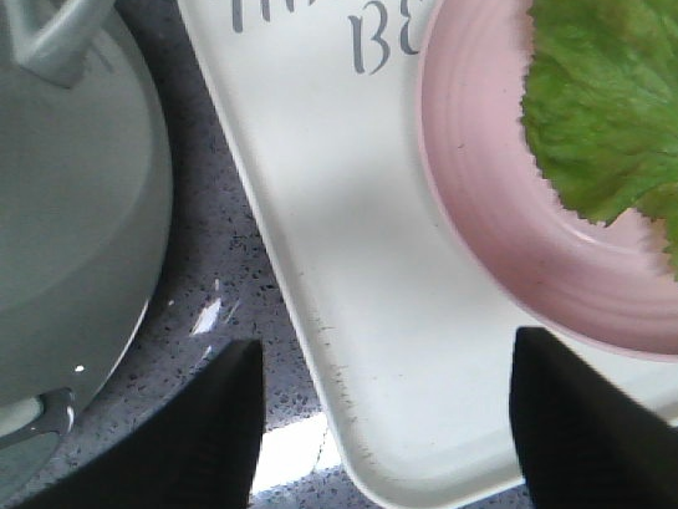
Operator: Is there more horizontal room between the pink plate at pixel (599,283) and the right edge of the photo than between it and the left edge?
Options: no | yes
Robot: no
Operator: From the camera's point of view, which way should the gripper move to reach the crinkly light-green lettuce leaf at pixel (659,101), left or right?
Options: right | left
Robot: right
Operator: When the crinkly light-green lettuce leaf at pixel (659,101) is dragged toward the photo's centre, which side of it trails, left or right?
Options: right | left
Robot: right
